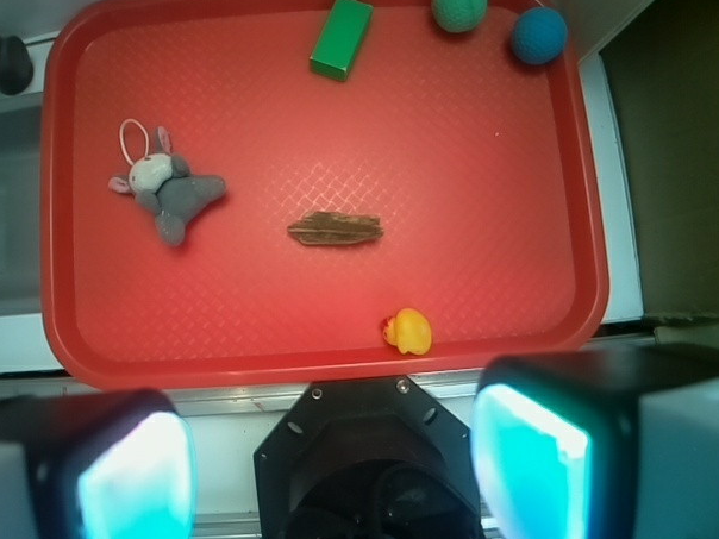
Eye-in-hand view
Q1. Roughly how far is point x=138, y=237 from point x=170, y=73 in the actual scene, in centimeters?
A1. That's roughly 13.4 centimeters.

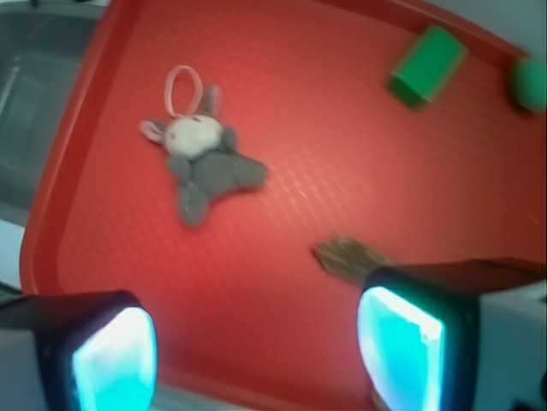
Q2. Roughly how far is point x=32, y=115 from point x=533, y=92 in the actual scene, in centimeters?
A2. That's roughly 38.6 centimeters.

